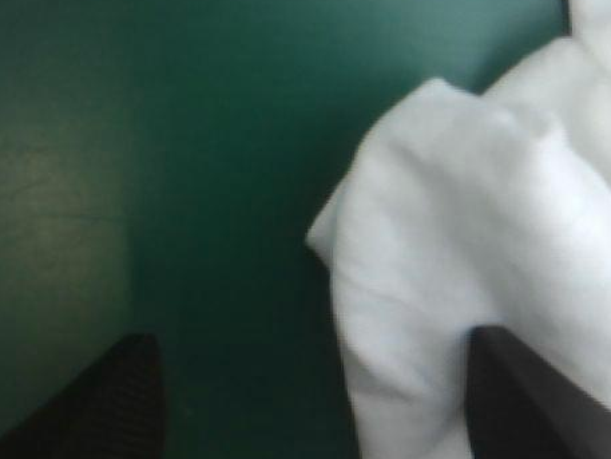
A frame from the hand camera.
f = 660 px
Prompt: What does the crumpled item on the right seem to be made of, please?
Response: Soft fabric

Prompt: Not the pixel distance, the real one: how far is point [138, 91] from the point @ [530, 224]? Tell me briefly.
Response: The distance from point [138, 91] to the point @ [530, 224] is 72mm.

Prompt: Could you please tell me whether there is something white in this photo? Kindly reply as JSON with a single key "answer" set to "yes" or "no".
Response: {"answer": "yes"}

Prompt: What's the camera's distance to point [138, 91]? Tell me briefly.
Response: In this image, the depth of point [138, 91] is roughly 121mm.

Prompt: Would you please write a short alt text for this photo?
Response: Crumpled white cloth on a dark green surface

